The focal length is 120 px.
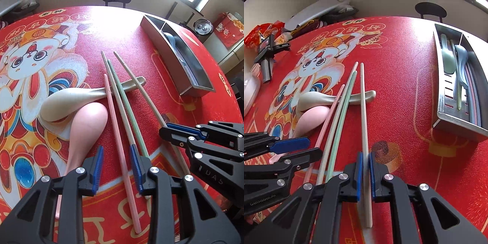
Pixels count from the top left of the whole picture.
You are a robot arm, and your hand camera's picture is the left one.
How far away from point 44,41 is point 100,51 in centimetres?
13.2

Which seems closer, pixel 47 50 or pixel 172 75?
pixel 47 50

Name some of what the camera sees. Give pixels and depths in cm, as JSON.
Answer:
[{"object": "pink spoon", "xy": [86, 129], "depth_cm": 11.7}, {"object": "pink chopstick", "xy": [116, 127], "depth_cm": 13.4}, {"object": "green chopstick", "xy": [127, 111], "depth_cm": 14.5}]

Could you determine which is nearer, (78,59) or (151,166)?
(151,166)

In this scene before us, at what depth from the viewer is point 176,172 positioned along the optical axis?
5.81 inches

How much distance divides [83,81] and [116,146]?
101mm

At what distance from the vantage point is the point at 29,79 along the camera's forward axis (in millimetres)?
128

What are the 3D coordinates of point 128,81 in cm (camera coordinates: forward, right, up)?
(15.8, 1.0, 5.7)

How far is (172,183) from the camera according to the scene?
67mm

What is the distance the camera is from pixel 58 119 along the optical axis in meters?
0.124

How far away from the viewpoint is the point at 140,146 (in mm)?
139

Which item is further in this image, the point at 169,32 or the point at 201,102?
the point at 169,32

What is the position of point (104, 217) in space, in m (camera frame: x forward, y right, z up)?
(0.105, -0.020, -0.117)

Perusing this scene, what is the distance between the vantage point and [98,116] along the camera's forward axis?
12.8cm

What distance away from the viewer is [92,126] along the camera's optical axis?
120 millimetres

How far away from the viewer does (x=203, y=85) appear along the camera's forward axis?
211 millimetres

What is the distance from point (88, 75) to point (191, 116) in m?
0.194

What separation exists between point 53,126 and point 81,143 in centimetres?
4.6
